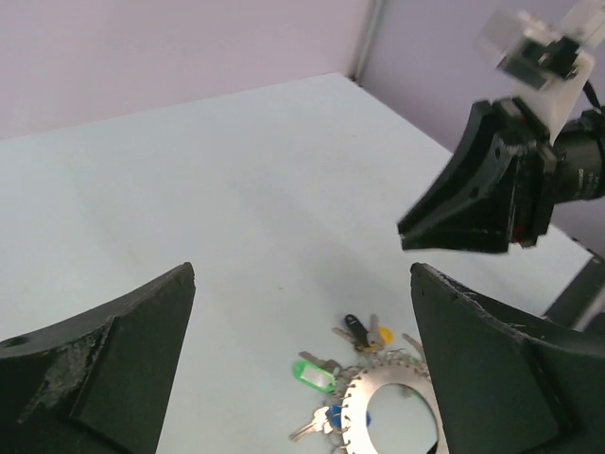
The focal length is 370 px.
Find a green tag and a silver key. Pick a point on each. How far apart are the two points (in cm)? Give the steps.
Green tag: at (307, 373), depth ~ 41.5 cm
Silver key: at (319, 420), depth ~ 38.4 cm
Difference across the image ~ 4.0 cm
Depth difference = 41.5 - 38.4 = 3.1 cm
Straight-line distance = sqrt(difference across the image**2 + depth difference**2) = sqrt(4.0**2 + 3.1**2) = 5.1 cm
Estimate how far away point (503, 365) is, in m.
0.081
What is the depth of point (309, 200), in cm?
60.8
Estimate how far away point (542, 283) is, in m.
0.585
